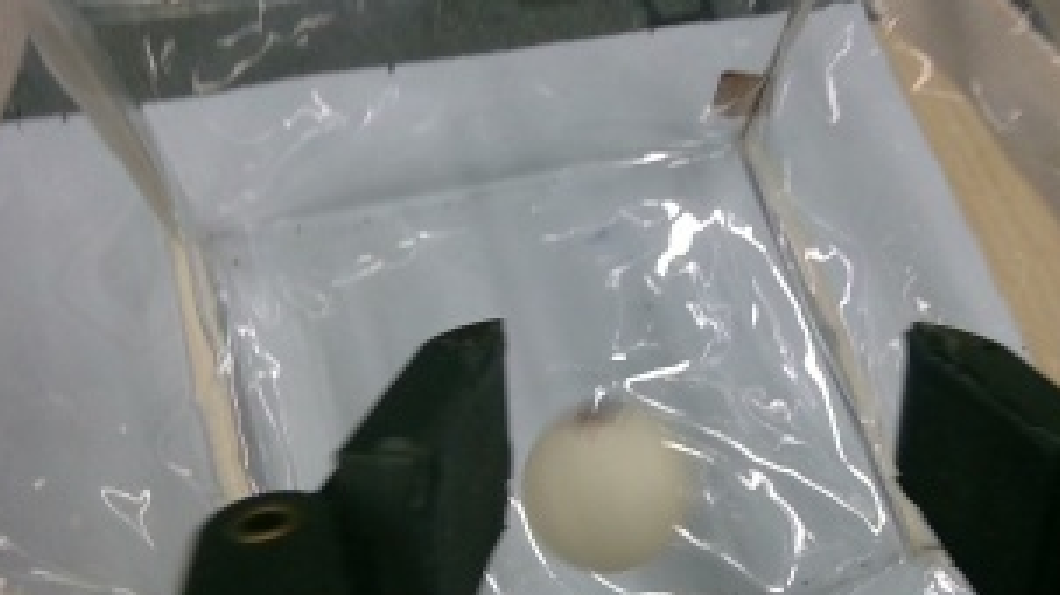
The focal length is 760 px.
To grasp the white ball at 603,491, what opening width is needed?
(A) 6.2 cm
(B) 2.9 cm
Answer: A
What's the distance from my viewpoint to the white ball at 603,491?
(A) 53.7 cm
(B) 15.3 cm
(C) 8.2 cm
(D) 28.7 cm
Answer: D
